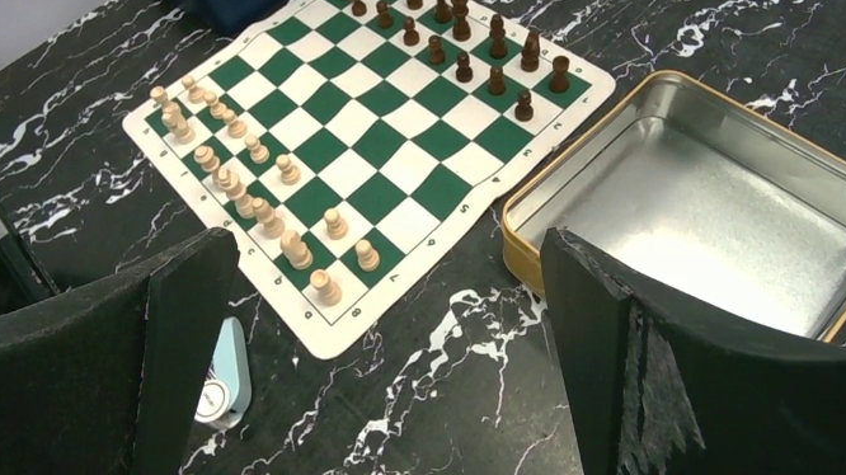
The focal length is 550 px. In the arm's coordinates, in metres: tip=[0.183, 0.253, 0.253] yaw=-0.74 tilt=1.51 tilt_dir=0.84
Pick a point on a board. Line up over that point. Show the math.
Board: pixel (410, 147)
Spot straight below the gripper: (463, 430)
Offset right in the picture ≈ -0.030 m
Offset up in the picture ≈ 0.219 m
Picture right, in the arm's axes = (cos(yaw), sin(yaw)) = (cos(-0.74), sin(-0.74)) = (0.738, -0.674)
Picture up, in the arm's axes = (-sin(yaw), cos(yaw)) = (0.674, 0.738)
Move = offset right × picture right + offset up × picture up = -0.030 × (0.738, -0.674) + 0.219 × (0.674, 0.738) = (0.125, 0.182) m
New position = tip + move = (0.183, 0.253) + (0.125, 0.182) = (0.308, 0.435) m
Distance to move = √(0.125² + 0.182²) = 0.221 m
Lined up already (within 0.02 m)? 0.221 ≥ 0.02, so no
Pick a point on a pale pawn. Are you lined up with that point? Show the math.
Pale pawn: pixel (328, 291)
Spot straight below the gripper: (463, 430)
Offset right in the picture ≈ -0.087 m
Offset up in the picture ≈ 0.090 m
Picture right, in the arm's axes = (cos(yaw), sin(yaw)) = (cos(-0.74), sin(-0.74)) = (0.738, -0.674)
Picture up, in the arm's axes = (-sin(yaw), cos(yaw)) = (0.674, 0.738)
Move = offset right × picture right + offset up × picture up = -0.087 × (0.738, -0.674) + 0.090 × (0.674, 0.738) = (-0.004, 0.125) m
New position = tip + move = (0.183, 0.253) + (-0.004, 0.125) = (0.179, 0.378) m
Distance to move = √((-0.004)² + 0.125²) = 0.125 m
Lined up (within 0.02 m)? 0.125 ≥ 0.02, so no
